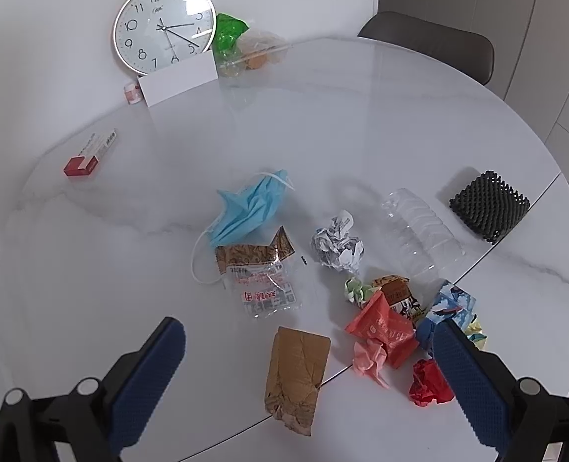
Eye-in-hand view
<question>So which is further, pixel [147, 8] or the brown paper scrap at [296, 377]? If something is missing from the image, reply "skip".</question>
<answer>pixel [147, 8]</answer>
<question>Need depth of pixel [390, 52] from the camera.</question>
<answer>about 75 centimetres</answer>
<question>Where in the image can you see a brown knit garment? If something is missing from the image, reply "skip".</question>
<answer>skip</answer>
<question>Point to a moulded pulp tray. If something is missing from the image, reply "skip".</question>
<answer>skip</answer>
